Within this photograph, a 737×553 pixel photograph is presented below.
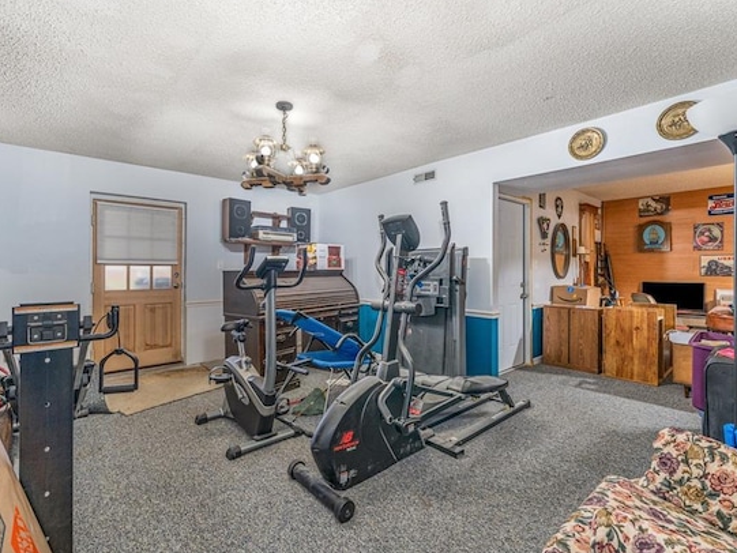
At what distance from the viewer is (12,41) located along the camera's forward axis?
2020 mm

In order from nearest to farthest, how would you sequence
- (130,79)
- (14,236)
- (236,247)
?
(130,79)
(14,236)
(236,247)

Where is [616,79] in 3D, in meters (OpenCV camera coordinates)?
(1.68, -1.34, 2.57)

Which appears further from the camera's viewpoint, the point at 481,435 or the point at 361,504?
the point at 481,435

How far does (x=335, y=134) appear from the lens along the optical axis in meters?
3.48

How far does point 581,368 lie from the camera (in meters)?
4.70

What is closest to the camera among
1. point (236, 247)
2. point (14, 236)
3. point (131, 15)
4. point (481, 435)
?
point (131, 15)

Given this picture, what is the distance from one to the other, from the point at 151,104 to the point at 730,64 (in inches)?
156

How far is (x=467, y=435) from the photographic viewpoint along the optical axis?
2801mm

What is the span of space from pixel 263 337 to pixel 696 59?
415 centimetres

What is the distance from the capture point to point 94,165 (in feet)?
13.8

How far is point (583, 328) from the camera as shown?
4703 mm

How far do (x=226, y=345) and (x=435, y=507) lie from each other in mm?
3477

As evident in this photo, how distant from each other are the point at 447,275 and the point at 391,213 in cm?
154

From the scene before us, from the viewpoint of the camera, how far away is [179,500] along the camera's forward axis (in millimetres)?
2057

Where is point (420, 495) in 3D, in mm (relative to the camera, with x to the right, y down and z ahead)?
(289, 1231, 2142)

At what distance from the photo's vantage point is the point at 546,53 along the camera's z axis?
2.25 m

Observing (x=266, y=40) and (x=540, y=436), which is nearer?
(x=266, y=40)

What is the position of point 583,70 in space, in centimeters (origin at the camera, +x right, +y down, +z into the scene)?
(139, -134, 245)

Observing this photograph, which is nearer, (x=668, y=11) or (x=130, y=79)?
(x=668, y=11)

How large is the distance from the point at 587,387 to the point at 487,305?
4.39ft

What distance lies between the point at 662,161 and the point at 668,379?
2.54 m

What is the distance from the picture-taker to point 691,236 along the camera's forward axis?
19.8ft
